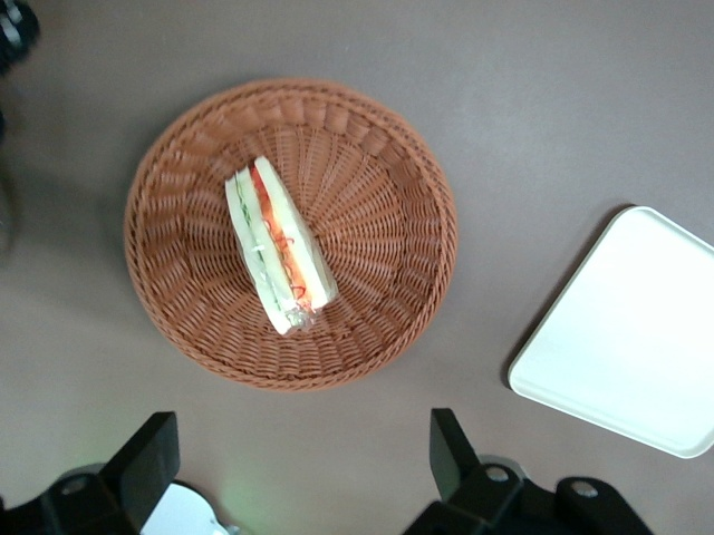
> Express the location of the sandwich relative to the camera as a 3D vector in inches, with the axes being x right, y down, z forward.
[-2.5, -0.8, 13.6]
